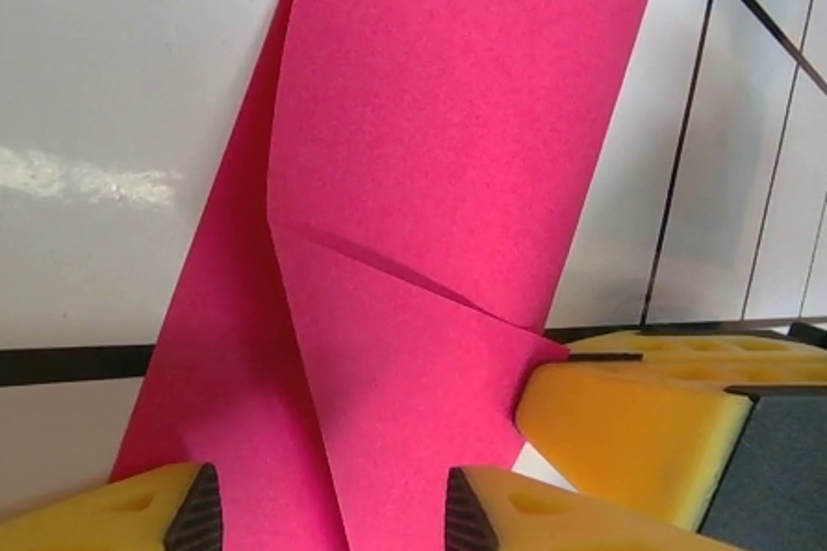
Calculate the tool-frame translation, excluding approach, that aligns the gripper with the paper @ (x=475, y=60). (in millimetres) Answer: Right 24 millimetres; up 43 millimetres.
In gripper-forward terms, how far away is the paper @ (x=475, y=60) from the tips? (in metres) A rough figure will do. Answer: Approximately 0.05 metres.
